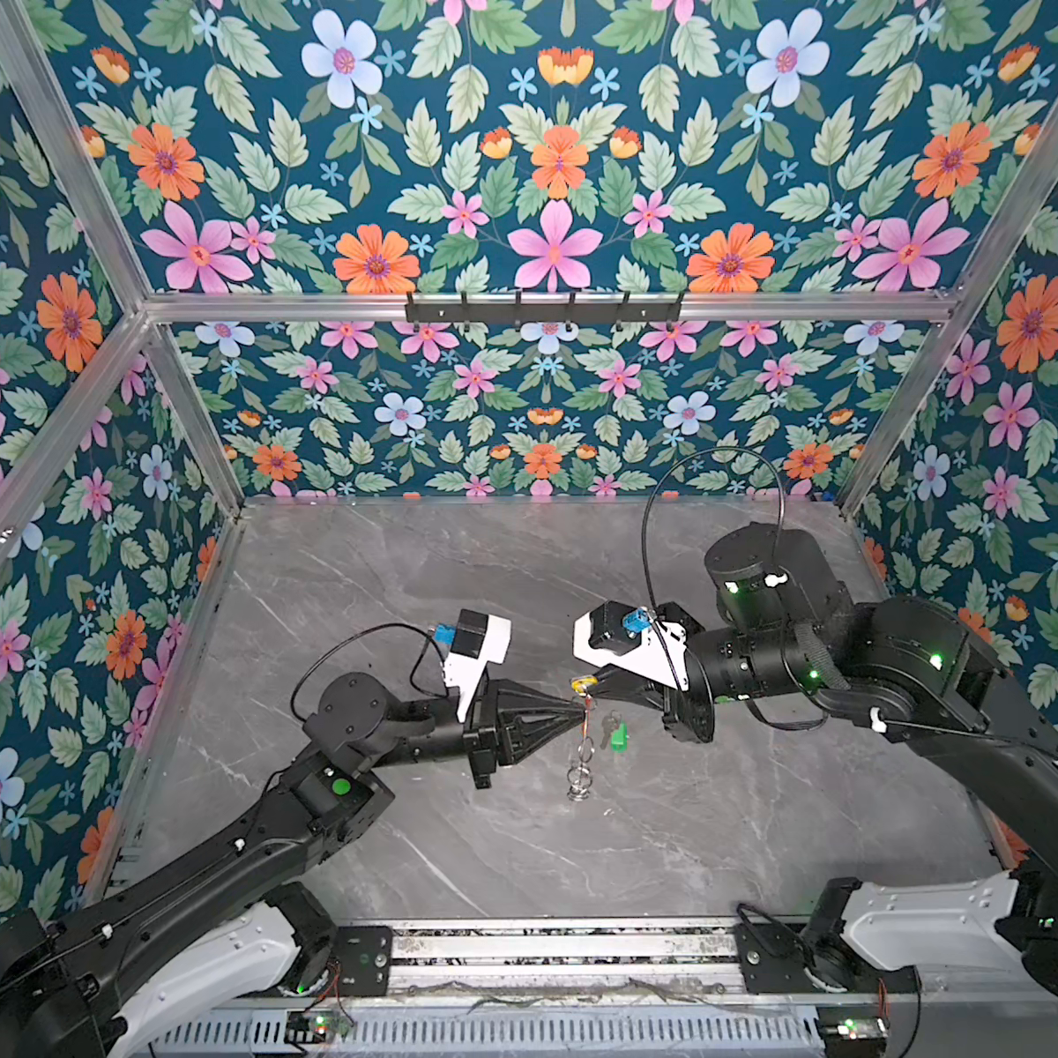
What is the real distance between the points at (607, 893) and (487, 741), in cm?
40.1
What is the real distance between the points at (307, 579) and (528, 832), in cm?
56.5
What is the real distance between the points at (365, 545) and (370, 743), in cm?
67.8
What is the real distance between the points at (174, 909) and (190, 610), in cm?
76.6
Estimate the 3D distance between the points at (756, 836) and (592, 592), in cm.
43.5
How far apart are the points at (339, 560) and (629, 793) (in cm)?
62.2
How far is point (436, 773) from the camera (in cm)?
90.1
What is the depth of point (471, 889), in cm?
80.9
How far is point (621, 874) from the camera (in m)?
0.824
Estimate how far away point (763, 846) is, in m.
0.840
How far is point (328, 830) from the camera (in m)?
0.533
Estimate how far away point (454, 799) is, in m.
0.882
